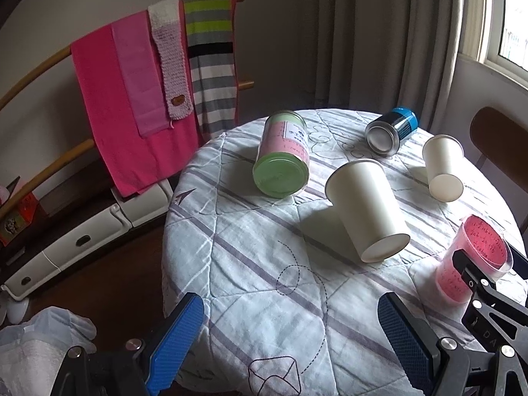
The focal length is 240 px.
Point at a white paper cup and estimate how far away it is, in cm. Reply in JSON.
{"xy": [359, 190], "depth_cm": 21.1}
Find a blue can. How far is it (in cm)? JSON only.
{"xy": [384, 133], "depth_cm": 32.4}
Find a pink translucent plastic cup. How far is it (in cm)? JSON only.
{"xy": [480, 241], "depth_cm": 17.8}
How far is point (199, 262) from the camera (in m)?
0.224
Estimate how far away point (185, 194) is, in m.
0.292
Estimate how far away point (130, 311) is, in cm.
86.1
